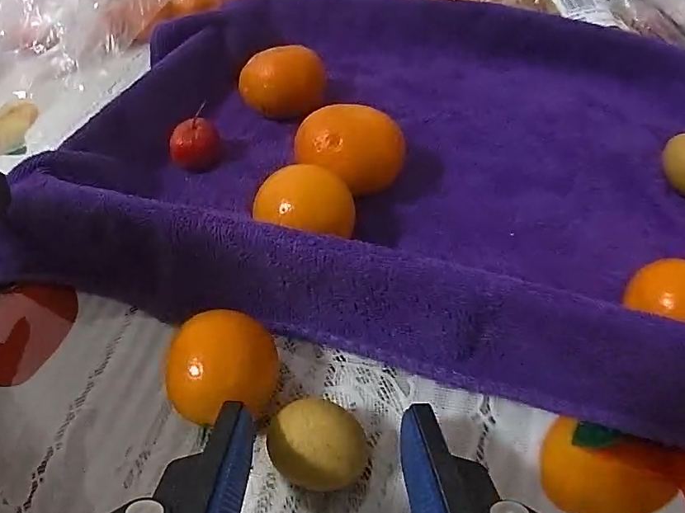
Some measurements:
Would the small red fruit seen at (x=195, y=143) have a smaller row number than the small yellow fruit seen at (x=316, y=443) in an image array where row 0 is the top?
A) yes B) no

A

Would it be accurate to say the small yellow fruit seen at (x=316, y=443) is farther from the camera than the small red fruit seen at (x=195, y=143)?
A) no B) yes

A

If a fog effect that thickens with distance were added to this image, which of the small red fruit seen at (x=195, y=143) or the small yellow fruit seen at (x=316, y=443) would stay more clearly visible?
A) the small yellow fruit B) the small red fruit

A

When the wrist drifts left in the image from above the small red fruit seen at (x=195, y=143), is it going toward or away from the small yellow fruit seen at (x=316, y=443)?
A) toward B) away from

B

Does the small red fruit seen at (x=195, y=143) fall inside the right half of the frame?
A) no B) yes

A

